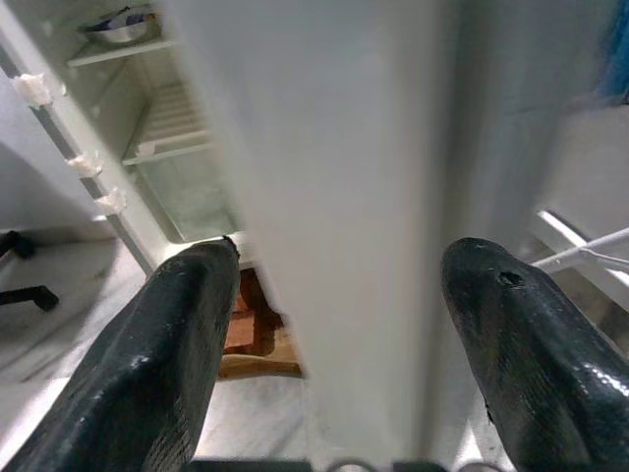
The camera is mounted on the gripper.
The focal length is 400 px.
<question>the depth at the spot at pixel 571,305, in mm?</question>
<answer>66 mm</answer>
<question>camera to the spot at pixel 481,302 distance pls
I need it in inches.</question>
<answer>3.1 in</answer>
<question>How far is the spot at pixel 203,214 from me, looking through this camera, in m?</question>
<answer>0.848 m</answer>
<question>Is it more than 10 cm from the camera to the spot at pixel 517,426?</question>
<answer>no</answer>
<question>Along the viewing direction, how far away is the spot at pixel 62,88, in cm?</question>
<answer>59.1 cm</answer>
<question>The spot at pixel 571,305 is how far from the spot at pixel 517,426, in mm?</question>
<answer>22 mm</answer>
